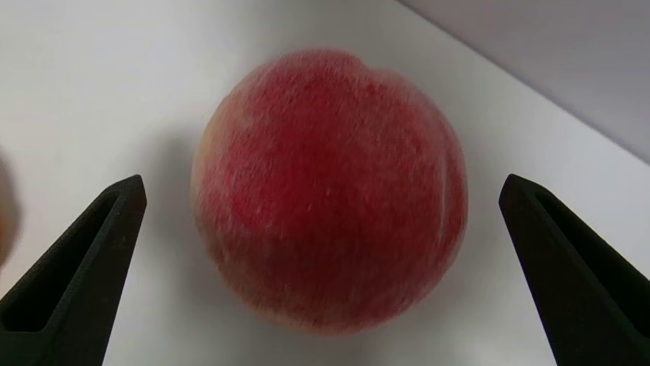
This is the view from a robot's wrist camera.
Operator: Is the point at (441, 303) at less than 10 cm from the camera? Return a boolean.
Robot: False
Operator: How far does the point at (109, 154) sit from the point at (445, 63) in cm? Answer in a sentence.
Robot: distance from the point at (445, 63) to the point at (109, 154) is roughly 14.0 cm
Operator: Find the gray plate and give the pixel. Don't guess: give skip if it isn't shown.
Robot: skip
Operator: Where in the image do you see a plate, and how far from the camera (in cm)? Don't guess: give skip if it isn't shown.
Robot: skip
Operator: Locate the peach with one point. Don't guess: give skip if it isn't shown.
Robot: (328, 188)
